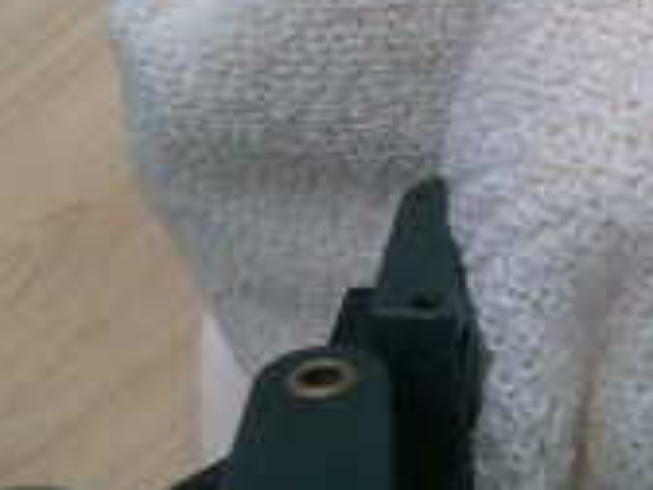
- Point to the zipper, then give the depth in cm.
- not in view
- camera to the spot at (507, 456) distance pls
- 8cm
